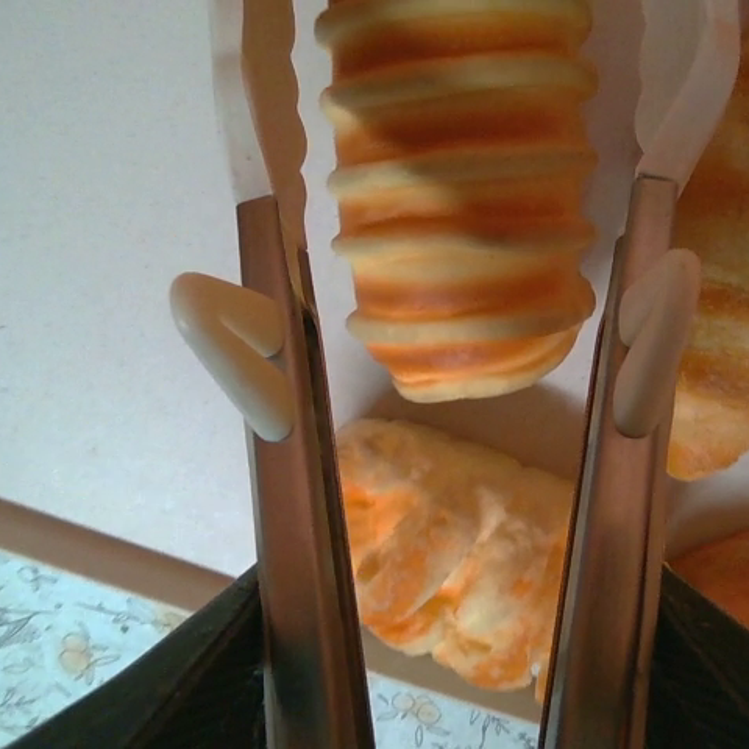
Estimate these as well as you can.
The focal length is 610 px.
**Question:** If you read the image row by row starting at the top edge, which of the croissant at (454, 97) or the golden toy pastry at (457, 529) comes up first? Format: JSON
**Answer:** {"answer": "the croissant"}

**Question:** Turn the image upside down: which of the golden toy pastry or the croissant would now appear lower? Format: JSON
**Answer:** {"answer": "the croissant"}

